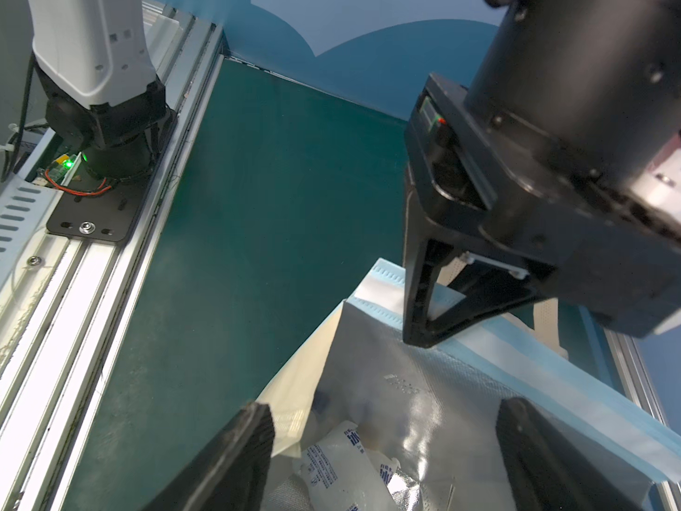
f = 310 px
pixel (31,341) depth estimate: 34.0 cm.
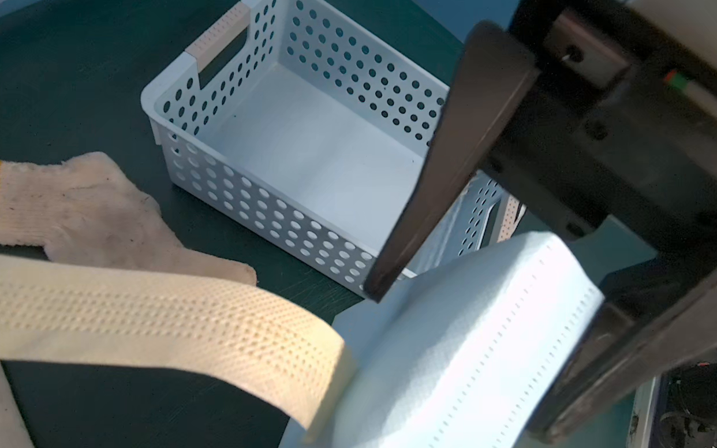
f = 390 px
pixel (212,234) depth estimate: 33.5 cm.
